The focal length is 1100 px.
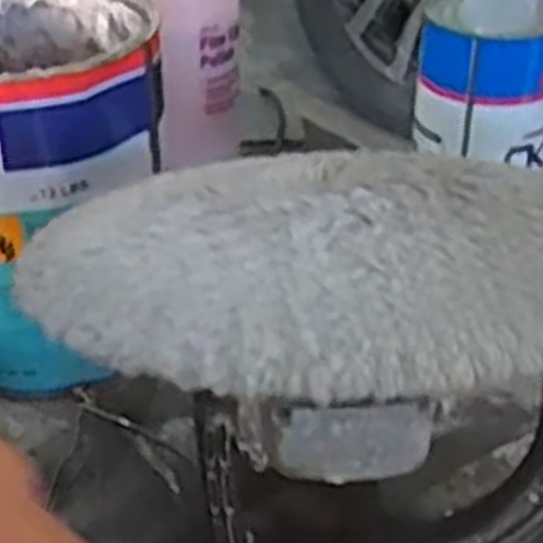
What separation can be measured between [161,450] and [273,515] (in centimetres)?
9.0

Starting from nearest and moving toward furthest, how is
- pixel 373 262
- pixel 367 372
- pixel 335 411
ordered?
pixel 367 372 < pixel 373 262 < pixel 335 411

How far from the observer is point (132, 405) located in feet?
2.15

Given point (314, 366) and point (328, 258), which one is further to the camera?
point (328, 258)

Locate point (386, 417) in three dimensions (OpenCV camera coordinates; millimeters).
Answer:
(46, 58, 435)

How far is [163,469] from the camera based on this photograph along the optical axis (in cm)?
62.6

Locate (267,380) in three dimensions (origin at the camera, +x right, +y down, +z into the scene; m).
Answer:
(-0.001, 0.032, 0.325)

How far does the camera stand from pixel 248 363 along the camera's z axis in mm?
324

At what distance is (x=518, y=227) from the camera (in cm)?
40.0

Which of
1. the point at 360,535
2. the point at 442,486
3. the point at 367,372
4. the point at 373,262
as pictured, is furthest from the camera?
the point at 442,486

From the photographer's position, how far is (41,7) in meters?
0.70

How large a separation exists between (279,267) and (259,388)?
0.05 metres

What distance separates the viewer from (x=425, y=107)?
69.8cm

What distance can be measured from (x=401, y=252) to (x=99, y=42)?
0.39 m

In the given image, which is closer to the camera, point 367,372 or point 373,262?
point 367,372

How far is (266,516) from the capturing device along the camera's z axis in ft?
1.85

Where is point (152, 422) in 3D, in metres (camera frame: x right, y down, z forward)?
(-0.071, 0.090, 0.649)

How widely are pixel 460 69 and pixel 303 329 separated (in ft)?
1.25

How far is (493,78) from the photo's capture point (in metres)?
0.69

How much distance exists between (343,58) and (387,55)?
150 millimetres

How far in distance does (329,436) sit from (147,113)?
10.51 inches

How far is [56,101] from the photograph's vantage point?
1.957ft

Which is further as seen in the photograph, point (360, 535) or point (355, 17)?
point (355, 17)
